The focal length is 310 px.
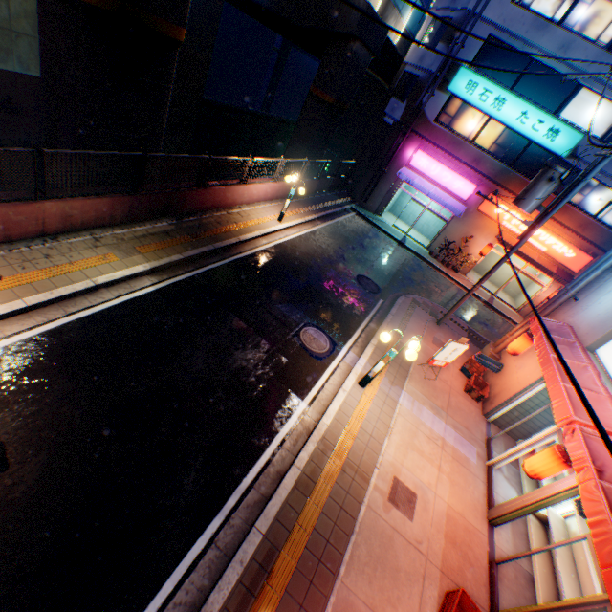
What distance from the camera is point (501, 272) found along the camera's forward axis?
23.6 meters

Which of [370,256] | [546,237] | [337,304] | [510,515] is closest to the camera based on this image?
[510,515]

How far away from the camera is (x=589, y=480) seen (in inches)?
190

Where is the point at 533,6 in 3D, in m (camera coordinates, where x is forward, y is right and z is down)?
(16.09, 11.94, -15.77)

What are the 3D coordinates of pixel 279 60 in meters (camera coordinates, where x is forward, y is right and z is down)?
(55.53, -4.77, -44.51)

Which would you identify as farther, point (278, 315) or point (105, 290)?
point (278, 315)

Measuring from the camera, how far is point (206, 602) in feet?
14.3

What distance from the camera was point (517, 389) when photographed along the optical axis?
9.89 meters

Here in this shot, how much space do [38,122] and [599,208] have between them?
30.8m

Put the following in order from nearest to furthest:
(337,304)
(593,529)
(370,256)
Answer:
(593,529) < (337,304) < (370,256)

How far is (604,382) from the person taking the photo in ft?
23.9

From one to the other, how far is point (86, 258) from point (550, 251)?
23.9 meters

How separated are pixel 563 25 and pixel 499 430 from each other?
2069 centimetres

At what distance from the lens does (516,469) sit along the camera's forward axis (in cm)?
945

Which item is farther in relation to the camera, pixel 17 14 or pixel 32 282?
pixel 17 14

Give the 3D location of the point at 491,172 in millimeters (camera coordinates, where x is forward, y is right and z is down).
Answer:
(18984, 11480, -8276)

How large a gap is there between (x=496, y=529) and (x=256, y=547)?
20.3ft

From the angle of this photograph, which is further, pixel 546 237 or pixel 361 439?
pixel 546 237

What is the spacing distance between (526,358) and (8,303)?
47.8 ft

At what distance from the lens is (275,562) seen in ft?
16.6

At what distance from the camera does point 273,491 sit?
6008 mm

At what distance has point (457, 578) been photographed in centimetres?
623

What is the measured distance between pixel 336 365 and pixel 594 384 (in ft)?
20.4
